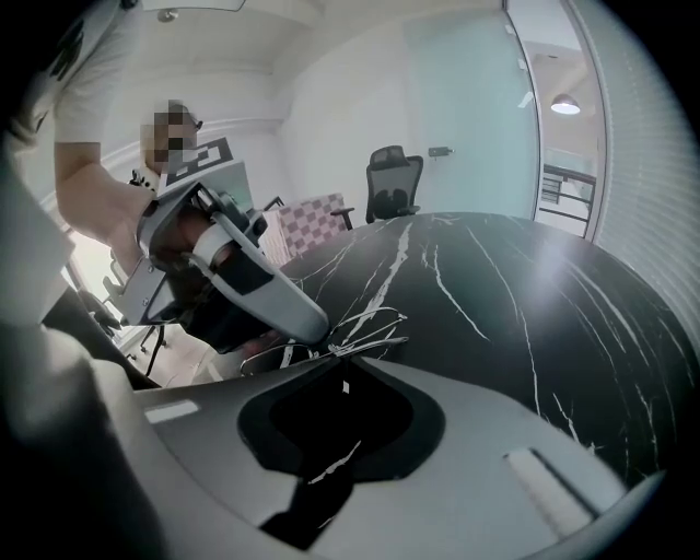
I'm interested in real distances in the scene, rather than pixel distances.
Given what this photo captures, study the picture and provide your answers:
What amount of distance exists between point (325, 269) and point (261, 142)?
3.05 m

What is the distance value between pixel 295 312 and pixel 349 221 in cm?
140.7

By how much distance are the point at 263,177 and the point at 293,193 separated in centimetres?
56.3

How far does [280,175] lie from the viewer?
2412 mm

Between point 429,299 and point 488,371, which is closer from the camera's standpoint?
point 488,371

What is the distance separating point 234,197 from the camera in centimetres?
10.9

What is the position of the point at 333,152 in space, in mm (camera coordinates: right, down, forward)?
(-205, -1535, 1761)

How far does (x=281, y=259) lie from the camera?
4.309 feet

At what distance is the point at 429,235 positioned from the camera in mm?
325

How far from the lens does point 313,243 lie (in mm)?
1339

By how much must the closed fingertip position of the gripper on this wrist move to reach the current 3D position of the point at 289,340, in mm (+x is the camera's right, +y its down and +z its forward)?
(-58, 17, 59)

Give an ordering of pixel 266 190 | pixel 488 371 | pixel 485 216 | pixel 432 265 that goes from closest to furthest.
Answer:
1. pixel 488 371
2. pixel 432 265
3. pixel 485 216
4. pixel 266 190

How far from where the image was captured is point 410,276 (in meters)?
0.22

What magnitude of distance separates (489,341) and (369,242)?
286 mm

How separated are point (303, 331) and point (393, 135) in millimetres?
1882

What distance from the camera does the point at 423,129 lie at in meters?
1.10

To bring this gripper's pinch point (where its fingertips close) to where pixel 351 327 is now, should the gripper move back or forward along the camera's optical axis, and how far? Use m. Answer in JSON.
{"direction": "forward", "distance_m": 0.056}

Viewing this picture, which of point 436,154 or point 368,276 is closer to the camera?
point 368,276

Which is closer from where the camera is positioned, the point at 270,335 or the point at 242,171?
the point at 242,171

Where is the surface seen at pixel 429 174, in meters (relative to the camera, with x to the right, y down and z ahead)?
(0.733, -0.937, 1.290)

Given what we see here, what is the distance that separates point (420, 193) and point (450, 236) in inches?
56.14

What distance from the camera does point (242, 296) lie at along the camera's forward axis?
0.270 feet

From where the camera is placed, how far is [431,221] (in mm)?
407

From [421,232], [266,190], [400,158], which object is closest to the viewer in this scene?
[421,232]

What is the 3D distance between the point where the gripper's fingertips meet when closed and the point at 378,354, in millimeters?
42

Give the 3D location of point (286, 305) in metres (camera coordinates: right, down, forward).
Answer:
(-0.037, 0.017, 0.092)

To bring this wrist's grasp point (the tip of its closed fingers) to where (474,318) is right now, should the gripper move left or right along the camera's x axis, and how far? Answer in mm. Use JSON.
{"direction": "right", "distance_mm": 128}
